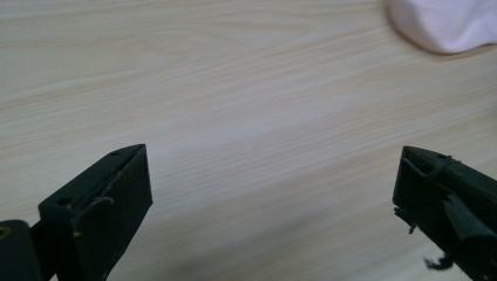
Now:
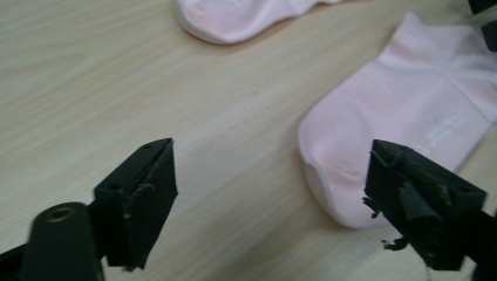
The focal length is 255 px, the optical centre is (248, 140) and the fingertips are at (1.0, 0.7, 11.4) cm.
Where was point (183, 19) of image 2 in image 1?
[406, 17]
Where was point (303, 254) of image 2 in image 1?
out of view
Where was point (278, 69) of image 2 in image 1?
[486, 87]
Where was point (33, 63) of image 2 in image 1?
[268, 23]
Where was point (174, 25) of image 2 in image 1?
[385, 22]
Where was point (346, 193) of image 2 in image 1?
out of view
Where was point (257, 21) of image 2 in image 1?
[464, 38]
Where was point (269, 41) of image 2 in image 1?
[474, 59]
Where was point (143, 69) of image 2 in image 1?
[364, 54]
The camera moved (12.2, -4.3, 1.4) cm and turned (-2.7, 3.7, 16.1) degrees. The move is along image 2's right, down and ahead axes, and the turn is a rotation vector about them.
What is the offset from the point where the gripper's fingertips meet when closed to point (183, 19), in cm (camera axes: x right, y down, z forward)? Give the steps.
Match in image 1: (406, 17)
Lens distortion: small
Without the rotation = (406, 17) rotated by (2.7, -3.7, -16.1) degrees = (347, -31)
Disparity in x = 347 − 183 = 164 px
Pixels from centre = 347 − 248 = 99 px
Depth = (focal length × move right − pixels from centre × move ahead) ÷ disparity = (255 × 12.2 − 99 × 1.4) ÷ 164 = (3111 − 138.6) ÷ 164 = 2972.4 ÷ 164 = 18.1 cm
Right of the camera = (x − centre x) × depth ÷ focal length = (183 − 248) × 18.1 ÷ 255 = -4.6 cm
Down from the camera = (y − centre y) × depth ÷ focal length = (19 − 140) × 18.1 ÷ 255 = -8.6 cm
From the fingertips = (right, down, depth) − fingertips = (-4.6, -8.6, 18.1) − (1.0, 0.7, 11.4) = (-5.6, -9.3, 6.7) cm
Between the fingers? no
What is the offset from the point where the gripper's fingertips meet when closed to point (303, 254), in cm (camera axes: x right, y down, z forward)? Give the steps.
Match in image 1: out of view, so can't triangulate
Depth by eye ≈ 12.6 cm
Right of the camera = (x − centre x) × depth ÷ focal length = (303 − 248) × 12.6 ÷ 255 = 2.7 cm
Down from the camera = (y − centre y) × depth ÷ focal length = (254 − 140) × 12.6 ÷ 255 = 5.6 cm
From the fingertips = (right, down, depth) − fingertips = (2.7, 5.6, 12.6) − (1.0, 0.7, 11.4) = (1.7, 4.9, 1.2) cm
Between the fingers? no
